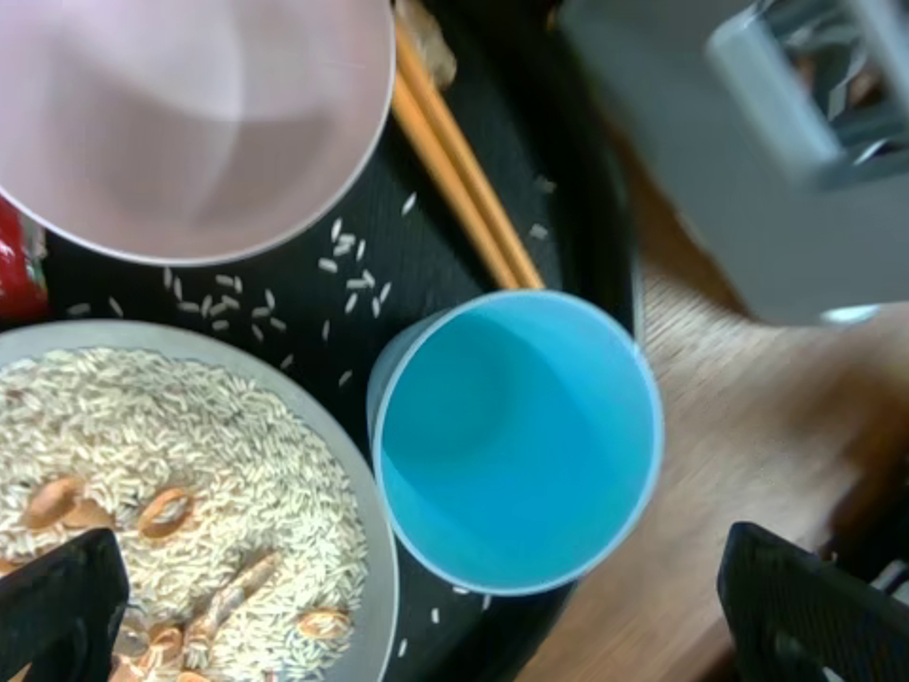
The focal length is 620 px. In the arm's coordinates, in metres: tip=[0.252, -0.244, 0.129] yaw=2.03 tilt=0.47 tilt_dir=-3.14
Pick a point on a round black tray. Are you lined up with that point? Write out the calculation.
Round black tray: pixel (516, 95)
Going straight down, the gripper lands at: (348, 425)
Gap right in the image ≈ 0.064 m
Gap up in the image ≈ 0.122 m
Image right, in the arm's axes = (cos(yaw), sin(yaw)) = (cos(2.03), sin(2.03)) = (-0.443, 0.896)
Image up, in the arm's axes = (-sin(yaw), cos(yaw)) = (-0.896, -0.443)
Move = gap right × image right + gap up × image up = 0.064 × (-0.443, 0.896) + 0.122 × (-0.896, -0.443) = (-0.138, 0.003) m
Goal = tip + move = (0.252, -0.244) + (-0.138, 0.003) = (0.114, -0.241) m
Length of the move = √((-0.138)² + 0.003²) = 0.138 m
Lined up (within 0.02 m)? 0.138 ≥ 0.02, so no
